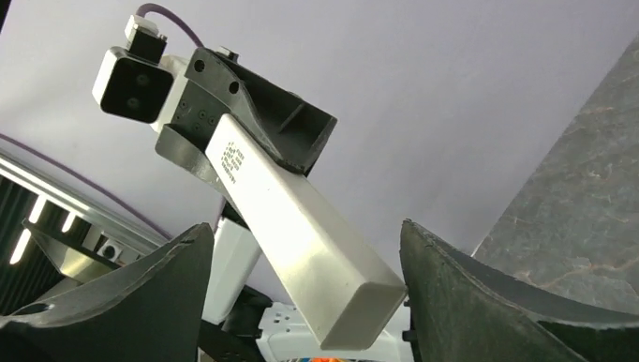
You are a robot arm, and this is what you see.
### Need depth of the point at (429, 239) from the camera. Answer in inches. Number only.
4.7

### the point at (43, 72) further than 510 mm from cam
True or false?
true

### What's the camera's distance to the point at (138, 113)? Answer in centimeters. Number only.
28.4

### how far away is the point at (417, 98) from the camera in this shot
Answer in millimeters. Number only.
723

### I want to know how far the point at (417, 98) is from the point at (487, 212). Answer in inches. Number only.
9.7

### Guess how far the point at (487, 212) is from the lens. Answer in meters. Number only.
0.750

